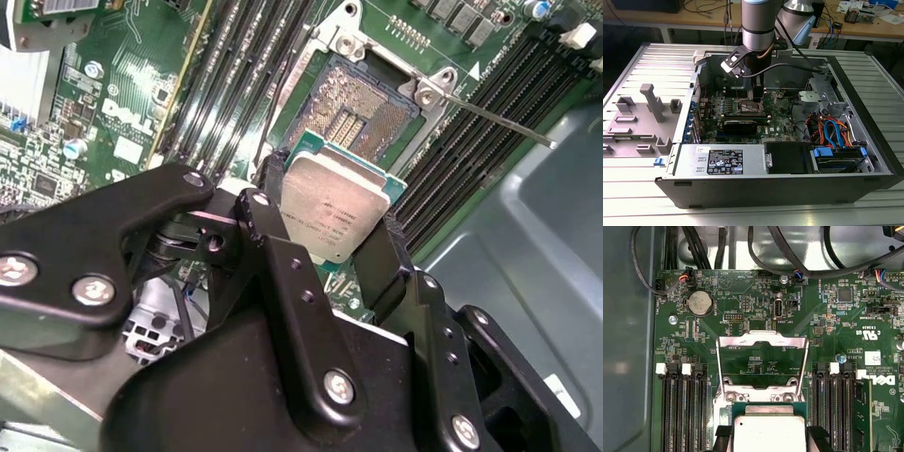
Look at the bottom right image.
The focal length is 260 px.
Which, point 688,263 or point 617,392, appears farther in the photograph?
point 688,263

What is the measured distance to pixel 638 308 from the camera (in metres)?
0.192

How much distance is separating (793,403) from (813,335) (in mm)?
75

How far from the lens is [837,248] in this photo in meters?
0.230

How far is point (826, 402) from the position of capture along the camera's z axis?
21.0 centimetres

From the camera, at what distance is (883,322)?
0.215m

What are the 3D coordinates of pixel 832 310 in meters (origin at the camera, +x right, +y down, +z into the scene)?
(0.067, -0.024, 0.216)

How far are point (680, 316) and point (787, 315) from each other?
9.2 centimetres

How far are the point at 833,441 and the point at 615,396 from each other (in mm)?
166

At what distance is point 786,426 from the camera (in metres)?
0.150

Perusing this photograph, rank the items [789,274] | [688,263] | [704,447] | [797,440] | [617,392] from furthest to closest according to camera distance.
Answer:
[688,263], [704,447], [789,274], [617,392], [797,440]

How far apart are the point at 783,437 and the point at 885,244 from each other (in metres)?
0.194

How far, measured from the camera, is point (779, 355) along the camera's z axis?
0.706 ft

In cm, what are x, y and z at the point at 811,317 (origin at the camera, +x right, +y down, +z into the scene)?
(4.9, -1.9, 21.6)

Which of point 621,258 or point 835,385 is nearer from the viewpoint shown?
point 621,258

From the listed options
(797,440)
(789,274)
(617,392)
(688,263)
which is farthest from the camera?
(688,263)

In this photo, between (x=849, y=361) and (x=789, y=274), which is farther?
(x=849, y=361)

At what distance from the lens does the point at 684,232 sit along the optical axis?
0.227 meters

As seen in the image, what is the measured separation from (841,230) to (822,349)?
0.112 metres

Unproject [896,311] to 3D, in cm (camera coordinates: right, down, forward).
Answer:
(11.9, -2.3, 21.3)

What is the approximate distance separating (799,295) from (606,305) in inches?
5.70

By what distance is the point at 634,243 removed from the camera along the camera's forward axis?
17.6cm

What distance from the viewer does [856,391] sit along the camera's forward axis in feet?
0.662
